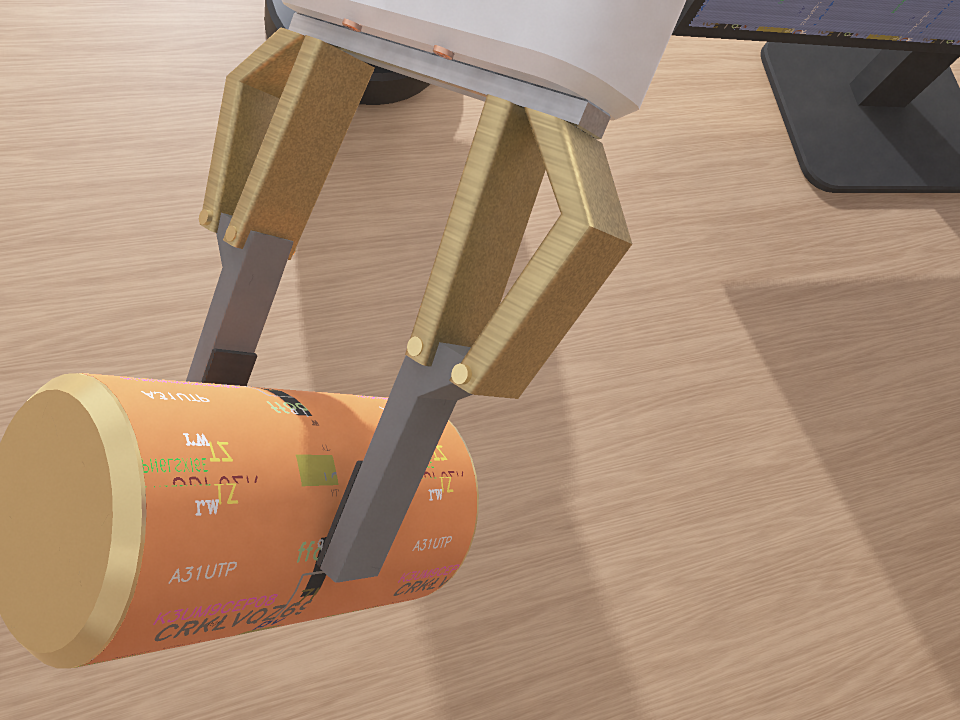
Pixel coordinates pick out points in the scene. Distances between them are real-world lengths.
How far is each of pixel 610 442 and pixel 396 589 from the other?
0.37 metres

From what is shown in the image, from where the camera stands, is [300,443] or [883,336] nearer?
[300,443]

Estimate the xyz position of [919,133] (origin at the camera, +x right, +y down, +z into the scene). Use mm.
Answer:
(414, -213, 799)

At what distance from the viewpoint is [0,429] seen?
0.49 meters

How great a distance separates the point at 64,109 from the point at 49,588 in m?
0.50

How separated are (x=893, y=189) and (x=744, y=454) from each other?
318mm

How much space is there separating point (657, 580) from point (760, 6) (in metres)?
0.42

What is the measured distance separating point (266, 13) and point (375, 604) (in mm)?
522

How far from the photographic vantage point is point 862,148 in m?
0.77

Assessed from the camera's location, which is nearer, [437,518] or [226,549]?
[226,549]

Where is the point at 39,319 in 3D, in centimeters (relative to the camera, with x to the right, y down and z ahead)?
(-27.2, -2.5, 52.4)

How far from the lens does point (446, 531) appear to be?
252mm

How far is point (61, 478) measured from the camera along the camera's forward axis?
0.19m

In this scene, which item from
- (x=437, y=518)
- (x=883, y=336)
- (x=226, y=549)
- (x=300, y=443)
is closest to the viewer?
(x=226, y=549)

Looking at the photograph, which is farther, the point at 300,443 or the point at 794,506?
the point at 794,506

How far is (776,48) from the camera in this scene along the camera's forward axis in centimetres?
79.2

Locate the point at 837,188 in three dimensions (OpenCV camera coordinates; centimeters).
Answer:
(31.3, -15.0, 74.3)

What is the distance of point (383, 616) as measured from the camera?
0.51m

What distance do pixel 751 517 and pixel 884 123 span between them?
42.5 centimetres

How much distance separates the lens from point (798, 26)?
0.66 meters

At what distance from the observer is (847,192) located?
75.3cm

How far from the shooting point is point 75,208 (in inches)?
21.99

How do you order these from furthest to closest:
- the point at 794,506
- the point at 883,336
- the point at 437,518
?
the point at 883,336 > the point at 794,506 > the point at 437,518
